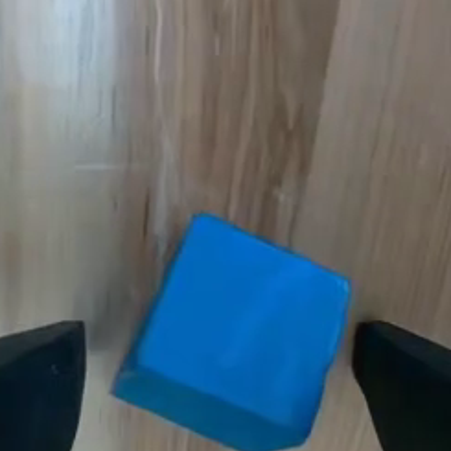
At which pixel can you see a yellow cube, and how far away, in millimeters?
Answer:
I can't find the yellow cube in this picture.
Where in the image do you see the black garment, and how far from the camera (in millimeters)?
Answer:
I can't find the black garment in this picture.
